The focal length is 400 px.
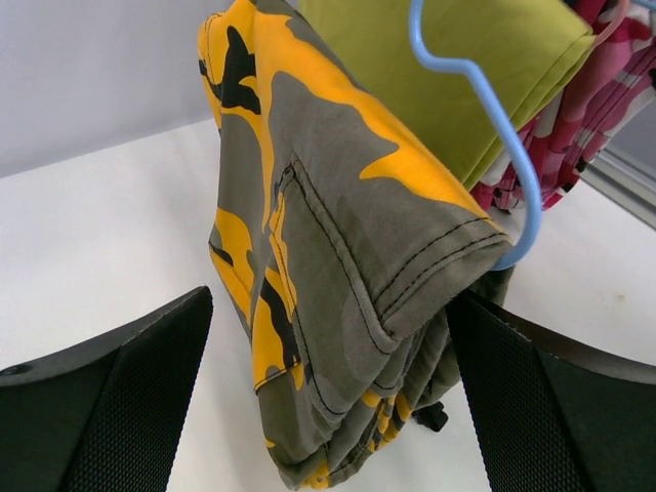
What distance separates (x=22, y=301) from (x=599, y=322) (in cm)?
56.7

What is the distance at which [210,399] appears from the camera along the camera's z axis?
13.17 inches

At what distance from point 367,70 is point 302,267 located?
0.767 ft

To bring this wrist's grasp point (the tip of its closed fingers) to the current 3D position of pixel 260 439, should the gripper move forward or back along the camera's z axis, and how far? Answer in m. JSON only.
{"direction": "forward", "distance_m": 0.166}

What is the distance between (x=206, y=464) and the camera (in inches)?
11.92

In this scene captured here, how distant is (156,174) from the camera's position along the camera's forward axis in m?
0.516

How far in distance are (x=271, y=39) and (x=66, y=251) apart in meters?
0.351

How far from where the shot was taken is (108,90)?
1.695 feet

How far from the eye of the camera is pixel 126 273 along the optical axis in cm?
41.6

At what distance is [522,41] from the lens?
22.1 cm

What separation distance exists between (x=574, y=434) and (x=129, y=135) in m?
0.632

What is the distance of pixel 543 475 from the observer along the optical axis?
8.5cm

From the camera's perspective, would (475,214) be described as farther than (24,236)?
No

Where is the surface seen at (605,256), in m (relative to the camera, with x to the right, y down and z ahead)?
(0.302, 0.008, 0.438)

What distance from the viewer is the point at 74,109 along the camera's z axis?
0.511m

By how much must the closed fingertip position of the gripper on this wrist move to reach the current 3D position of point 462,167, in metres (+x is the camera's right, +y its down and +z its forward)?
(0.093, -0.074, 0.128)

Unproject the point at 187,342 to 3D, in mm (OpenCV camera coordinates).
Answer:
(-46, 30, 128)

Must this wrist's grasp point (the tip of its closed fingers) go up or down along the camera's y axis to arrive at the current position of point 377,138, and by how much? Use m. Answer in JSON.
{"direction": "up", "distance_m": 0.057}

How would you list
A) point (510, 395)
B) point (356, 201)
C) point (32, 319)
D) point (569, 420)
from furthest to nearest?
1. point (32, 319)
2. point (356, 201)
3. point (510, 395)
4. point (569, 420)

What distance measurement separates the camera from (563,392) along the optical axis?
3.01 inches

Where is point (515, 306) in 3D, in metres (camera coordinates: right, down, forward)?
(0.182, 0.057, 0.395)

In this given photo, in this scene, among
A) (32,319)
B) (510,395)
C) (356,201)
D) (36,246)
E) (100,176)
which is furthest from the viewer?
(100,176)

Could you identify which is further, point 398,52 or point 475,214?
point 398,52

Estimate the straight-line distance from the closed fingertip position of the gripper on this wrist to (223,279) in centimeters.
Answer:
25.2

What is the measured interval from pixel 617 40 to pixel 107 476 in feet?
1.124

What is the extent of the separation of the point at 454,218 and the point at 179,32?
1.761 ft

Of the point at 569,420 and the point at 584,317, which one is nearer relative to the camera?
the point at 569,420
